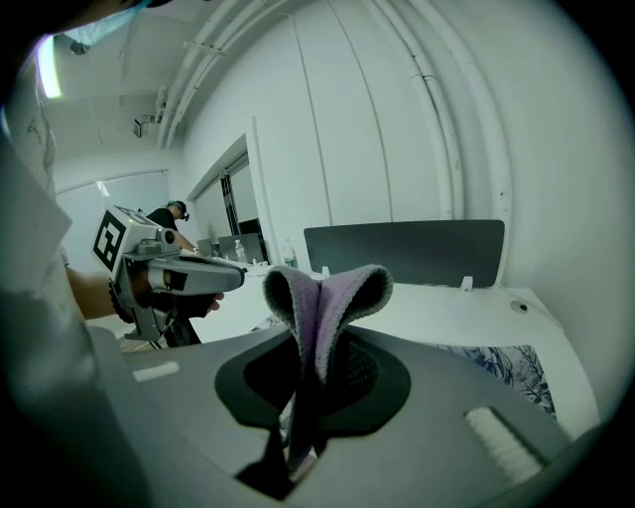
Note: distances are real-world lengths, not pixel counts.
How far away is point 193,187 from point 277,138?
5.906ft

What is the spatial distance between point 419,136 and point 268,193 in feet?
2.960

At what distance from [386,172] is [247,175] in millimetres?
1292

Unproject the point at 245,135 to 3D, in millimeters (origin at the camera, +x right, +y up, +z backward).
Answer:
(-552, 868, -922)

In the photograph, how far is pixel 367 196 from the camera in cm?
64.1

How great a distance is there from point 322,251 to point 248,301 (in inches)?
16.42

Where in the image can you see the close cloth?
(322, 298)

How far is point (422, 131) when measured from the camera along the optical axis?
16.88 inches

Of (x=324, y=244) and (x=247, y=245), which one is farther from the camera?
(x=247, y=245)

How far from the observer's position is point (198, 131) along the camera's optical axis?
134.4 cm

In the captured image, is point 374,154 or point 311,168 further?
point 311,168

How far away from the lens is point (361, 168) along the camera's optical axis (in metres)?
0.612

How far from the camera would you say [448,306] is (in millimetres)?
371

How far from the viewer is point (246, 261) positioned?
1.110 metres

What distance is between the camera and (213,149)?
47.05 inches

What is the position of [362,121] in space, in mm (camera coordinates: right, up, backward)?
(200, 565, -533)

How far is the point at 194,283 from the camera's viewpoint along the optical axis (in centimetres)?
13.0

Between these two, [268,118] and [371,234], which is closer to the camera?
[371,234]
